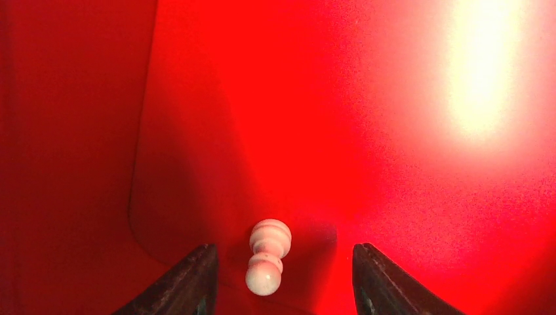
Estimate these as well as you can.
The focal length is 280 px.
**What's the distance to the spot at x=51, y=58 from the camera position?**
approximately 2.3 in

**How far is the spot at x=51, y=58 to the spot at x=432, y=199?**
approximately 4.6 in

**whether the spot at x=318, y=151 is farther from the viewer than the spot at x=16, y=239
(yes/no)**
yes

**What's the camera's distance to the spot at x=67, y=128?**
approximately 2.7 in

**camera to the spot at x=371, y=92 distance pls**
approximately 3.6 in

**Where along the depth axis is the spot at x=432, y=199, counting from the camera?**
approximately 4.0 in

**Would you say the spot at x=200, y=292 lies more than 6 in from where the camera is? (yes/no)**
no

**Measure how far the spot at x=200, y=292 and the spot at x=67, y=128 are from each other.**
approximately 2.2 in

